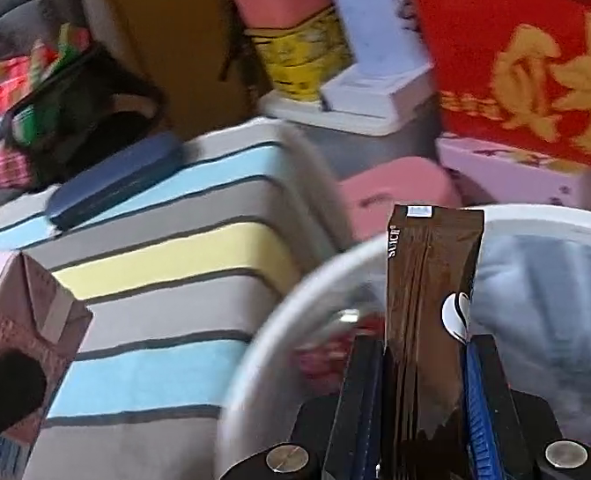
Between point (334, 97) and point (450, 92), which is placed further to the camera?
point (334, 97)

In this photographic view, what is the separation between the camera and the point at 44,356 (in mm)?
142

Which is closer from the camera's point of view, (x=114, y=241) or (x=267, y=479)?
(x=267, y=479)

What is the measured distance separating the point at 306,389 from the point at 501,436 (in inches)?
8.16

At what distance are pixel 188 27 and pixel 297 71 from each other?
264mm

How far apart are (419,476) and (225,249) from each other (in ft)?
0.881

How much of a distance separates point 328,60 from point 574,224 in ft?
2.993

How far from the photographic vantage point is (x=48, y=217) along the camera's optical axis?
46.7cm

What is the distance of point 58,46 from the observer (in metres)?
0.842

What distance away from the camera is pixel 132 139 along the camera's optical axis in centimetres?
100.5

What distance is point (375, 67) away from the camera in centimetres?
100.7

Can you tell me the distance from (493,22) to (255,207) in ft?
1.900

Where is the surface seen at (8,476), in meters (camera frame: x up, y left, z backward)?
(-0.064, 0.083, -0.125)

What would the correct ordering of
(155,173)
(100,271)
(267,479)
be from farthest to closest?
(155,173) → (100,271) → (267,479)

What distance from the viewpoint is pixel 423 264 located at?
12.8 centimetres

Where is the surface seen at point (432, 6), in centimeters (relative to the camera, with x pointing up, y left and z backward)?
(39.0, -21.5, -82.4)

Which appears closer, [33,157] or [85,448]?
[85,448]

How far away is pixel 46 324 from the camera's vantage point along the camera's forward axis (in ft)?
0.476

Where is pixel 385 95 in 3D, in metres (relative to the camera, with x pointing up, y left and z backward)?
(0.258, -0.155, -0.935)

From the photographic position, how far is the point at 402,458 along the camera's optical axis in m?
0.104

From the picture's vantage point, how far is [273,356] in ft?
0.880

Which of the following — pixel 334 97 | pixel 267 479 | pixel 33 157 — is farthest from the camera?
pixel 334 97

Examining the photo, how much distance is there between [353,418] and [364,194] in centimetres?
86.3
